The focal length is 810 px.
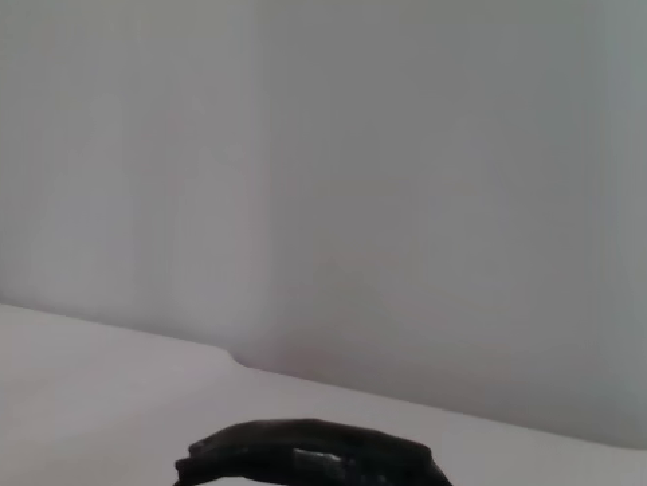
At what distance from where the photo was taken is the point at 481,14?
504 millimetres

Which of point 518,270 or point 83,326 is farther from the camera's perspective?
point 83,326

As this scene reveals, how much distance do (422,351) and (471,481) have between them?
0.504 ft

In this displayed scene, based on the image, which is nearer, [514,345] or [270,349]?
[514,345]

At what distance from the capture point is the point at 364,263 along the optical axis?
0.615 meters

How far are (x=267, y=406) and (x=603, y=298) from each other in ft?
0.797

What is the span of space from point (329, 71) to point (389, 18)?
64 mm

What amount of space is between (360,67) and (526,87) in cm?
12.4

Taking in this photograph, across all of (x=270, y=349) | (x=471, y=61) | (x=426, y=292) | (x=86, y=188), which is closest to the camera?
(x=471, y=61)

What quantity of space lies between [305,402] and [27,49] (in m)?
0.462

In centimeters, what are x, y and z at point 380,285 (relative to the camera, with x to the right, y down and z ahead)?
(4.3, 3.2, 61.0)

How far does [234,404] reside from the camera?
59.4 centimetres

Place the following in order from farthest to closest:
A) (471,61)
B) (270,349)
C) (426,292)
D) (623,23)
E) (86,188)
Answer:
(86,188) > (270,349) > (426,292) > (471,61) > (623,23)

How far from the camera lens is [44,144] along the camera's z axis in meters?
0.827

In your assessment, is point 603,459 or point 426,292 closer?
point 603,459

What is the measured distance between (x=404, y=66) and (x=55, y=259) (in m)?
0.493

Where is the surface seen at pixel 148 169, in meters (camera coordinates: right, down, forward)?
(-0.159, -0.066, 0.740)

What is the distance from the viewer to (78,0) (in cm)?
73.5

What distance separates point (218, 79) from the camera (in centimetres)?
65.7

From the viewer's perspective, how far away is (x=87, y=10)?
731 mm

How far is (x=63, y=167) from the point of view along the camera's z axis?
818 millimetres

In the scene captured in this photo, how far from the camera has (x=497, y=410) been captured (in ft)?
1.877

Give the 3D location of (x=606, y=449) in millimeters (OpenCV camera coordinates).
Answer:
(168, 122, 483)
